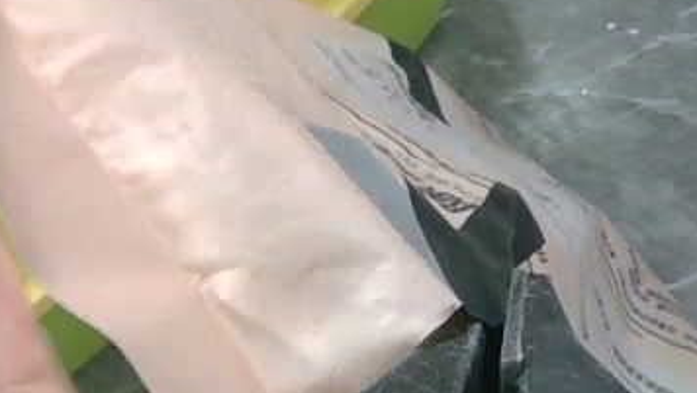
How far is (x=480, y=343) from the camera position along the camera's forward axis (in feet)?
0.362

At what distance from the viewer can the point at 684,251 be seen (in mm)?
325

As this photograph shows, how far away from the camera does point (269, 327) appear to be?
5.00 inches

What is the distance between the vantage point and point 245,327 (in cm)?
12.8

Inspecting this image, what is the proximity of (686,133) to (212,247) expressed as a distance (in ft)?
0.877

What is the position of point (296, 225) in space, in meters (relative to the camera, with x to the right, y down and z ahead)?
(-0.007, 0.004, 0.129)

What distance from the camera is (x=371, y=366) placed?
4.78 inches

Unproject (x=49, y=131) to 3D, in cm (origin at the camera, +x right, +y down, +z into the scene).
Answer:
(-4.4, -1.0, 14.1)

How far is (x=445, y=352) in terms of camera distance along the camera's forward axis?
0.354ft

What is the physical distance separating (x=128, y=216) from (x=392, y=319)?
0.043 metres

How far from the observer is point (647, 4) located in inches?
14.65

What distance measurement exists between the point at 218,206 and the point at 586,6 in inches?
11.74

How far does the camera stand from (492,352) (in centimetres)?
11.0

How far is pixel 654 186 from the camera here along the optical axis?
339mm

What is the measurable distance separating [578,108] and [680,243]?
7.8 cm

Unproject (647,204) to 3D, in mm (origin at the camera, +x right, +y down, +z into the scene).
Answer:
(123, 3, 338)

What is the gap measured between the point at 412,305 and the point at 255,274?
0.024 metres
